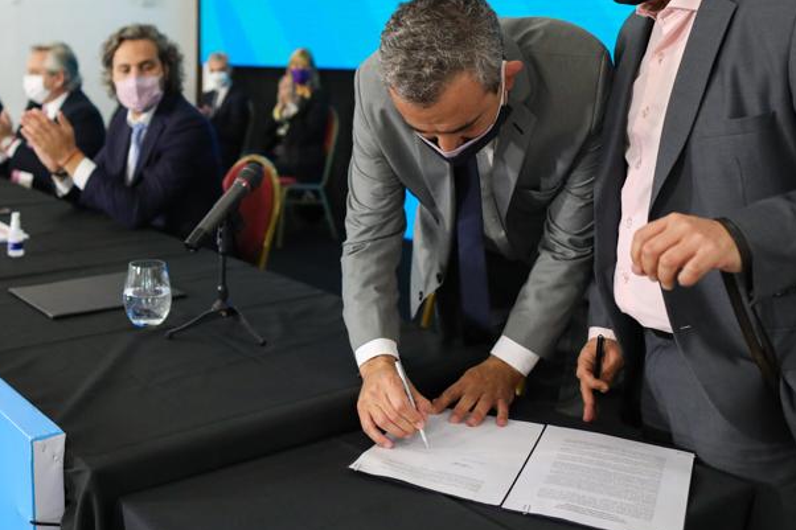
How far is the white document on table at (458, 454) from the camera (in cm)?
113.5
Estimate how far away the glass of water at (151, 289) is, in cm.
155.8
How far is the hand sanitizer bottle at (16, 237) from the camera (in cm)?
219.1
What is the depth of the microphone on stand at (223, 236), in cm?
153.9
